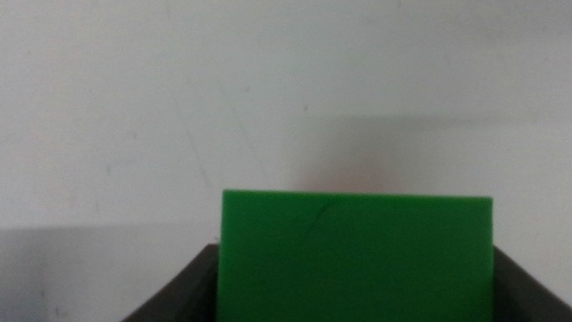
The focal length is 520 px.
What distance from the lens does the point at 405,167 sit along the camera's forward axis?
0.238 meters

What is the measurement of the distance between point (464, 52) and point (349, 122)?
6.6 cm

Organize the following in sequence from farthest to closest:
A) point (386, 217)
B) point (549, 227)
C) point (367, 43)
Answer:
point (367, 43)
point (549, 227)
point (386, 217)

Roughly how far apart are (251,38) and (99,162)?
0.092 metres

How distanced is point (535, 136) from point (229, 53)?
149 millimetres

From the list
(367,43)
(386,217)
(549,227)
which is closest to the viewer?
(386,217)

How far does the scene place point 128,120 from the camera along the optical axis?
246mm

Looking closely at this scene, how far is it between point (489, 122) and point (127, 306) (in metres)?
0.183

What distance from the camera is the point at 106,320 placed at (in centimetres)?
23.0

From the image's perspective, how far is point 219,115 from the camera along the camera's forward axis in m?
0.245

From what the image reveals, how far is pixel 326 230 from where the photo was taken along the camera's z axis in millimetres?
100

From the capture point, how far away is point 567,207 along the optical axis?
9.08 inches

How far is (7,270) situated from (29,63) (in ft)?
0.317

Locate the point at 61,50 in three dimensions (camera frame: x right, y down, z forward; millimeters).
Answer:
(-108, -53, 255)

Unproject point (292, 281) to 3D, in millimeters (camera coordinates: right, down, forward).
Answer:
(1, 23, 99)

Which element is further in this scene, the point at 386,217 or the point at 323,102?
the point at 323,102

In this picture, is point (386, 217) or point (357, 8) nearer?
point (386, 217)

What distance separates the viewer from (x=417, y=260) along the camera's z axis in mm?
99

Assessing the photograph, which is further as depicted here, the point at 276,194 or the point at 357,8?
the point at 357,8

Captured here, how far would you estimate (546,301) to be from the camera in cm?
9.0

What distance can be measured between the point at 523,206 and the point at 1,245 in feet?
0.767

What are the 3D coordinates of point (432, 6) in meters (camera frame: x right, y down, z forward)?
(0.072, -0.076, 0.252)

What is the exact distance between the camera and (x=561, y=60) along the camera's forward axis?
0.802ft
